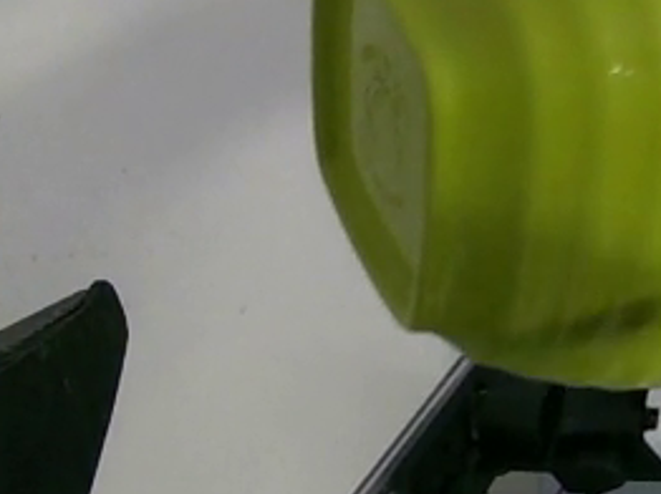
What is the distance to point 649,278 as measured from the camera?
0.150 metres

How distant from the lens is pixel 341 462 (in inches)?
23.09

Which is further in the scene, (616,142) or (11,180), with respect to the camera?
(11,180)

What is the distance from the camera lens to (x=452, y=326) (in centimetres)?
16.3

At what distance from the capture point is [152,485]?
0.483 metres

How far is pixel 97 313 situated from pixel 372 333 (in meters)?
0.476

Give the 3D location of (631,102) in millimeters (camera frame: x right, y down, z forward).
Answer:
(42, -20, 134)

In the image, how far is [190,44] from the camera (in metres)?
0.522

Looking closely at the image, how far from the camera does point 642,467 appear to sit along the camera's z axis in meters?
0.579

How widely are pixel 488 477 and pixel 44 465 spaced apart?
1.879 feet

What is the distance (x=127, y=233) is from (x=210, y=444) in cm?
11.6

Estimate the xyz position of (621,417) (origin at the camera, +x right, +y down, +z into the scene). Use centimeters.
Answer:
(17.3, 10.1, 57.5)

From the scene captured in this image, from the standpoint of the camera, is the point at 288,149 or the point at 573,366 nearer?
the point at 573,366

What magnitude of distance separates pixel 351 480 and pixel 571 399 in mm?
145

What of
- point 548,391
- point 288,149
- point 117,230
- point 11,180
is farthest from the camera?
point 548,391

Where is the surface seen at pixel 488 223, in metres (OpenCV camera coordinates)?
(0.024, -0.004, 0.148)

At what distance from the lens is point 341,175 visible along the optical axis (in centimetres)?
19.6

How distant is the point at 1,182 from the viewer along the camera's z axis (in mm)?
436

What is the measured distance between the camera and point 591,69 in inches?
5.29

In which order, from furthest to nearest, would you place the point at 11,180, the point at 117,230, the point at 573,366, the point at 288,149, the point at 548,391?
the point at 548,391, the point at 288,149, the point at 117,230, the point at 11,180, the point at 573,366

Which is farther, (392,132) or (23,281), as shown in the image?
(23,281)

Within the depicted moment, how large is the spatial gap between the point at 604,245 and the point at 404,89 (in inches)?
1.53
